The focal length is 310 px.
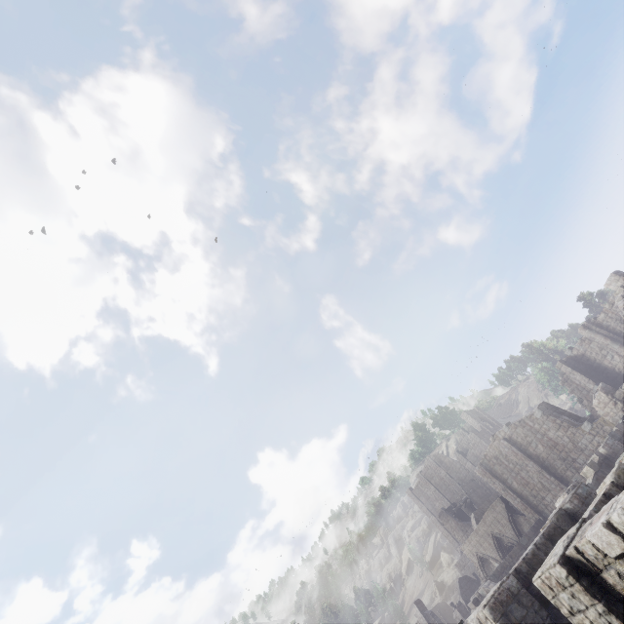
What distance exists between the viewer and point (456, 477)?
56781 mm

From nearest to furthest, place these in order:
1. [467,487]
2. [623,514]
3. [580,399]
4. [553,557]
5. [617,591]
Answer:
[623,514]
[617,591]
[553,557]
[580,399]
[467,487]

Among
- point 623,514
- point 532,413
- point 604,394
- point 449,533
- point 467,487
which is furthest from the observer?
point 449,533

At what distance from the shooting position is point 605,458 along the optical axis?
57.9 ft

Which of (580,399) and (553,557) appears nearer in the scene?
(553,557)

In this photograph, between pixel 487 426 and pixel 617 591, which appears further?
pixel 487 426

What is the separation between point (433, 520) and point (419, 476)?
774 centimetres

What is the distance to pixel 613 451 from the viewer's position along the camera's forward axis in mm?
17641

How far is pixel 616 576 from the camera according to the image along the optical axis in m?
5.17

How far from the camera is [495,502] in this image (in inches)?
1260

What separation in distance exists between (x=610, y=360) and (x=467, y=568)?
44.2 meters

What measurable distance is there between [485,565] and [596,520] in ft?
133

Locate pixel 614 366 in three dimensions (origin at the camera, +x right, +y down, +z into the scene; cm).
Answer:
(2758, 493, 2842)

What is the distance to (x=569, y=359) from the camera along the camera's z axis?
31141 millimetres

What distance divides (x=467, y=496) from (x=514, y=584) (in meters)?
47.9

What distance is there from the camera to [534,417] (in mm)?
26344

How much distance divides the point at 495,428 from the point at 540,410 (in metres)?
39.1

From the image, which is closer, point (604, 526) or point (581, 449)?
point (604, 526)

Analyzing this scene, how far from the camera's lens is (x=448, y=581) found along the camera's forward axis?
73062mm

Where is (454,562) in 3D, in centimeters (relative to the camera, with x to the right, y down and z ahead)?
(3419, 5987, 7469)

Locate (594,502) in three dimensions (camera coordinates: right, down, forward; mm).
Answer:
(6389, 4315, 7062)

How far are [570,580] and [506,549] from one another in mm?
36518

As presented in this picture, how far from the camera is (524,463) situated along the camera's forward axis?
27859mm
